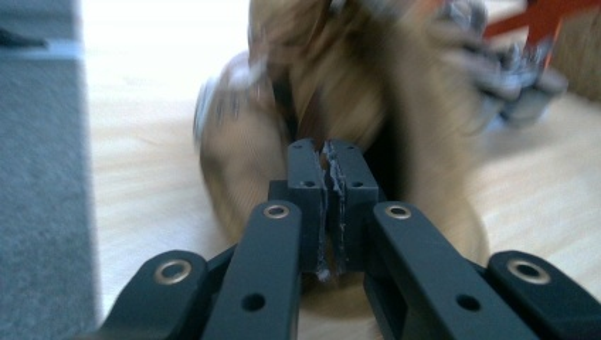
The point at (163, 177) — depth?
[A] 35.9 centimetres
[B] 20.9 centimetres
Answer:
B
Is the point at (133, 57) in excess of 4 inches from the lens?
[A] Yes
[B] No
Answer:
A
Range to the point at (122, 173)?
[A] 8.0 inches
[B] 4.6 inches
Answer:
A
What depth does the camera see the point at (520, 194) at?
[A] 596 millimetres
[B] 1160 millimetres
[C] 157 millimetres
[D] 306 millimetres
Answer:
D
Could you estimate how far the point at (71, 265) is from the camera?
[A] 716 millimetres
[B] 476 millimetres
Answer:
A
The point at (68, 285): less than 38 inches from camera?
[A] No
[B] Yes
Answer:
B
